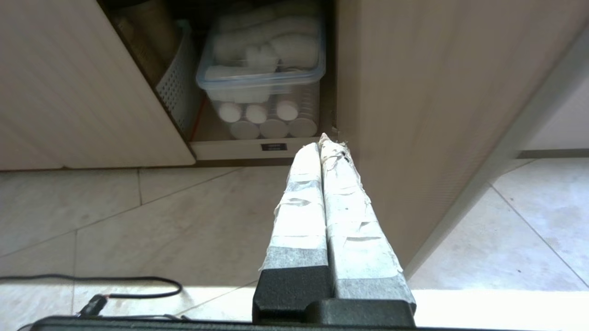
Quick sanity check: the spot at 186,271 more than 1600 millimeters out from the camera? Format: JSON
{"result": false}
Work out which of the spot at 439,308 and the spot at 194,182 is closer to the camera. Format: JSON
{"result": "spot at 439,308"}
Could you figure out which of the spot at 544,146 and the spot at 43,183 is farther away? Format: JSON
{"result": "spot at 43,183"}
